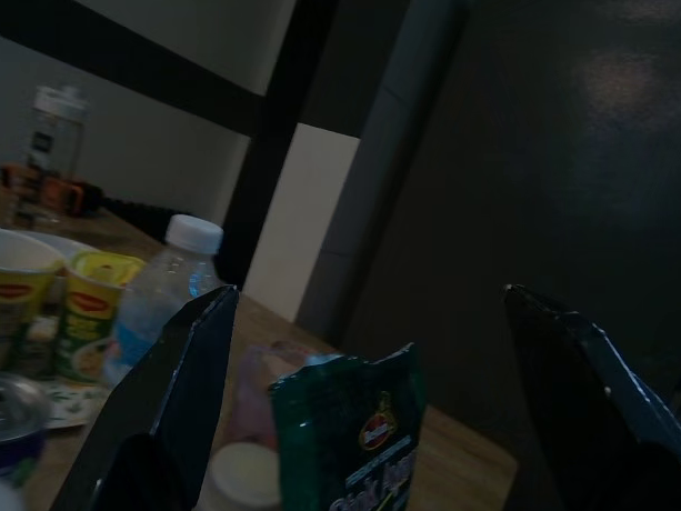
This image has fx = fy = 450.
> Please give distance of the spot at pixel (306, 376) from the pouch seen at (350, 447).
about 4.1 cm
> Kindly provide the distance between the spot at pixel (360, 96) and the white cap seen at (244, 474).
about 63.0 cm
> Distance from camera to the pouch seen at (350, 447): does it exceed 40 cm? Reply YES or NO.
NO
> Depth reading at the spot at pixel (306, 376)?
about 19.4 cm
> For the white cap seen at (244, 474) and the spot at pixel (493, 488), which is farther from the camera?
the spot at pixel (493, 488)
